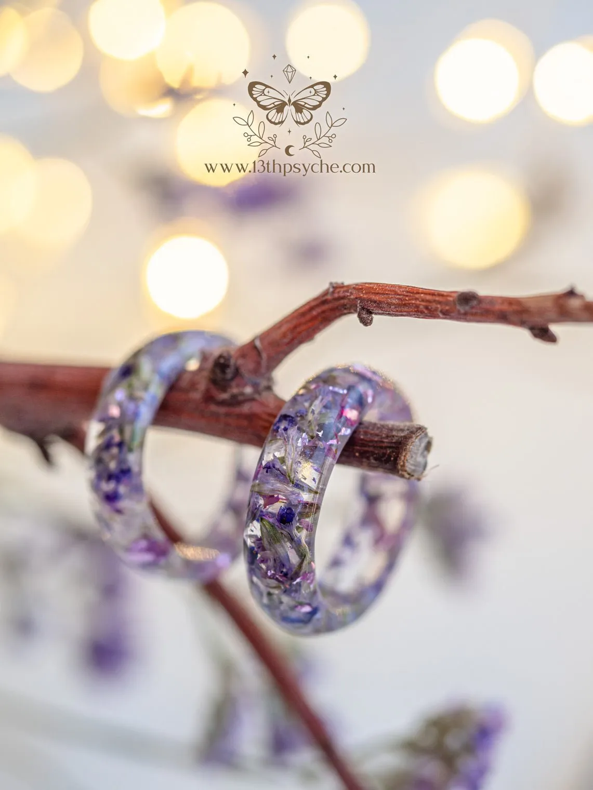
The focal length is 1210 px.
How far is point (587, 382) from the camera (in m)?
0.15
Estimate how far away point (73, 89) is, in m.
0.15
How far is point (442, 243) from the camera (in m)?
0.15
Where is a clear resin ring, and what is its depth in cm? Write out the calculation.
Position in the image: (303, 497)
Edge pixels: (306, 633), (344, 367)
Span in the image = sqrt((344 - 306)^2 + (633 - 367)^2) = 269 px
Real span ≈ 2.0 cm
Distance = focal length * real span / span in the image = 1210 * 2.0 / 269 = 9.0 cm
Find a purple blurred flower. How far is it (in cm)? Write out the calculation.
Position in the image: (107, 612)
Edge pixels: (100, 541), (110, 675)
Span in the image = sqrt((110 - 100)^2 + (675 - 541)^2) = 134 px
Real span ≈ 1.7 cm
Distance = focal length * real span / span in the image = 1210 * 1.7 / 134 = 15.4 cm
